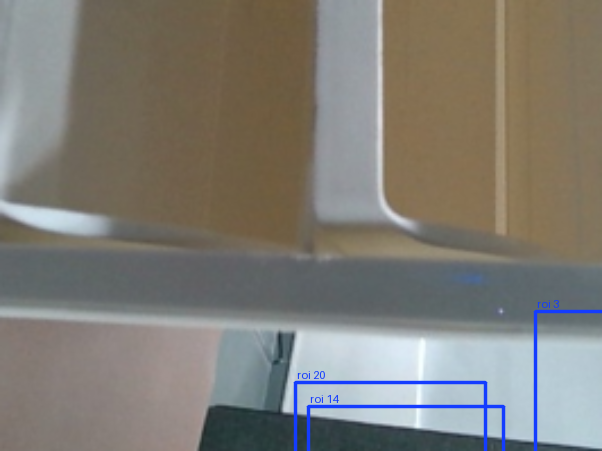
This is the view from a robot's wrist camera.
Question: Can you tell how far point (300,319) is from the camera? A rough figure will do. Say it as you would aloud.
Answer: one hundred sixteen millimetres

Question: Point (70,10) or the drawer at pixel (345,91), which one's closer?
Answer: the drawer at pixel (345,91)

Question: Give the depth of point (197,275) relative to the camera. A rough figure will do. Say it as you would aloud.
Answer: one hundred twenty-one millimetres

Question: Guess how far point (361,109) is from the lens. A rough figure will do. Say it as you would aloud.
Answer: one hundred twenty-one millimetres

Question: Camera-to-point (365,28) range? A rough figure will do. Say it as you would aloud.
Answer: one hundred twenty-three millimetres

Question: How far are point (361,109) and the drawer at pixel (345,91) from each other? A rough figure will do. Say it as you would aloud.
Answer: four millimetres

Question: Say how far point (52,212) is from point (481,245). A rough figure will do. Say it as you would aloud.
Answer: seventy-eight millimetres

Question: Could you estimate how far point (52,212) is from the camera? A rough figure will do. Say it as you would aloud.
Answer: one hundred thirty-one millimetres

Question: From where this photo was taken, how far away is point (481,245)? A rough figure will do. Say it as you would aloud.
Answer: one hundred twenty-six millimetres

